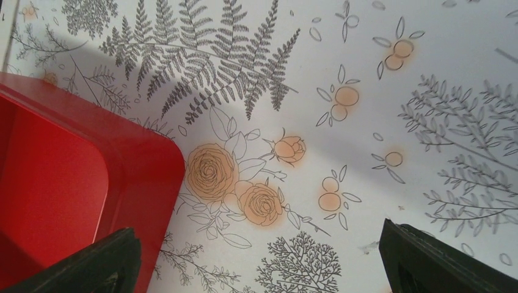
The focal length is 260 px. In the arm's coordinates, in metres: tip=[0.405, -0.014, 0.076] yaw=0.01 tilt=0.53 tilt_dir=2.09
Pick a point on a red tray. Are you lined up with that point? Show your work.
Red tray: pixel (92, 170)
Where the gripper would land: (297, 205)
Error right in the image ≈ -0.165 m
Error up in the image ≈ 0.019 m
Image right, in the arm's axes = (cos(yaw), sin(yaw)) = (cos(0.01), sin(0.01)) = (1.000, 0.010)
Image up, in the arm's axes = (-sin(yaw), cos(yaw)) = (-0.010, 1.000)
Move = error right × image right + error up × image up = -0.165 × (1.000, 0.010) + 0.019 × (-0.010, 1.000) = (-0.165, 0.017) m
Target = tip + move = (0.405, -0.014) + (-0.165, 0.017) = (0.240, 0.003) m
Length of the move = √((-0.165)² + 0.017²) = 0.166 m
Lined up (within 0.02 m)? 0.166 ≥ 0.02, so no
